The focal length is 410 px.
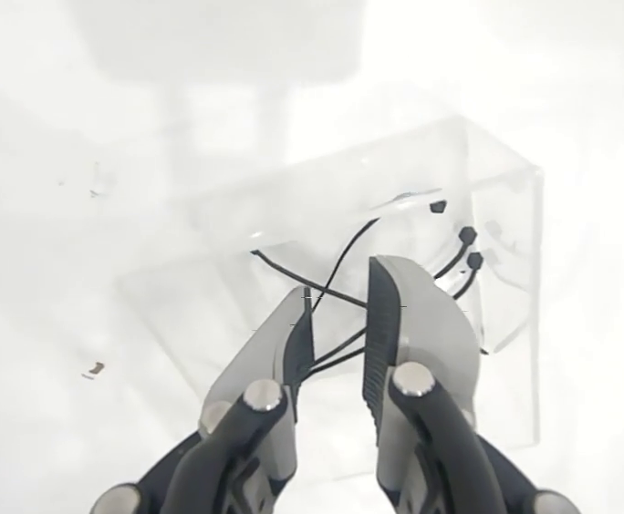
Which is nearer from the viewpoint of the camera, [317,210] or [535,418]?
[317,210]

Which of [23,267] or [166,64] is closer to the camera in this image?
[166,64]

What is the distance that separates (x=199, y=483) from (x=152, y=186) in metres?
0.088

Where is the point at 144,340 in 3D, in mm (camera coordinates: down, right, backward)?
(33, -63, -157)

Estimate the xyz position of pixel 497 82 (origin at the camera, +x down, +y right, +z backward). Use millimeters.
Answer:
(-47, 51, -110)

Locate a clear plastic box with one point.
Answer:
[501, 201]

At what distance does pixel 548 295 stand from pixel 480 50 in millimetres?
88

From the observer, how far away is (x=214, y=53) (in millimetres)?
109

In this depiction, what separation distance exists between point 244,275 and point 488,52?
9.8 cm

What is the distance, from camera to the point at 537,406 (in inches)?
6.80

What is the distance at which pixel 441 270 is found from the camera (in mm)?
138

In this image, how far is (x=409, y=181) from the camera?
0.407 ft

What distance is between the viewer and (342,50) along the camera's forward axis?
10.8cm

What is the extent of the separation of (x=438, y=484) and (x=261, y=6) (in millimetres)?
112

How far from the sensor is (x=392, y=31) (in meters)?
0.106

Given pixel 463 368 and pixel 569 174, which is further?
pixel 569 174

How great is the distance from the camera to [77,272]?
0.143m

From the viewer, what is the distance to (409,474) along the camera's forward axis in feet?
0.249
